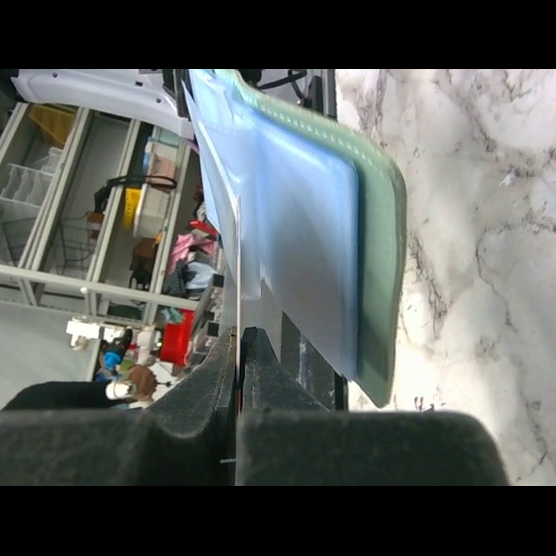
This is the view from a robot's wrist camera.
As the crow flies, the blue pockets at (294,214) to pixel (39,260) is 89.7 inches.
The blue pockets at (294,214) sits 5.2 inches from the camera.
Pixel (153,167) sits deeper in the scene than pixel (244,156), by 93.1 inches.
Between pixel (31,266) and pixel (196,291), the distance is 32.4 inches.
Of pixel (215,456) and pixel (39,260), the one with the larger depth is pixel (39,260).
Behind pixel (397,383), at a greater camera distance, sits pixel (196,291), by 75.3 inches.
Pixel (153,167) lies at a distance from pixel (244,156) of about 100.6 inches.
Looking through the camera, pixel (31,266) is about 80.2 inches away.
